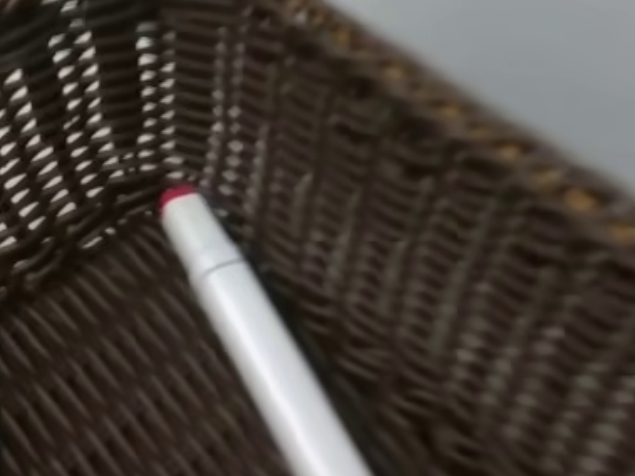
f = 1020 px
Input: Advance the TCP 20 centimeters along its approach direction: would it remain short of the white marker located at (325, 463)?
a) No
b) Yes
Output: a
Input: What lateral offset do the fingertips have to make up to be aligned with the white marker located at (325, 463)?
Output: Left: 0.7 centimeters
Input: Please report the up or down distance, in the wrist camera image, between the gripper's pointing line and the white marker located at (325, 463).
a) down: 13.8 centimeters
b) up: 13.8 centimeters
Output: a
